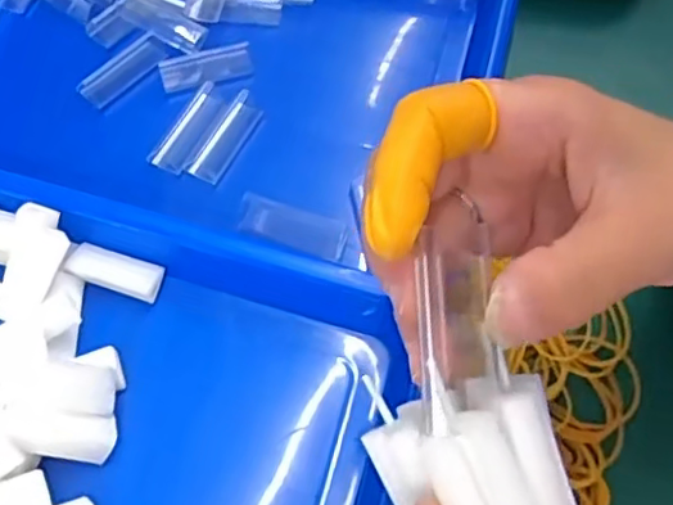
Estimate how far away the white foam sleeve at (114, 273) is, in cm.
36.6
